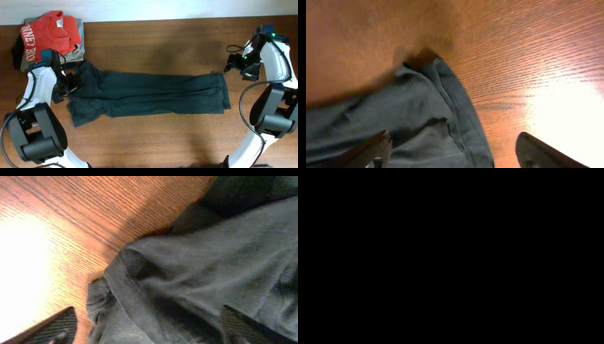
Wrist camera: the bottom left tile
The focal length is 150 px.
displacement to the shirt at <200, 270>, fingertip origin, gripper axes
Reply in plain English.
Roughly 4.9 centimeters to the right, 0.1 centimeters up and 5.4 centimeters forward.
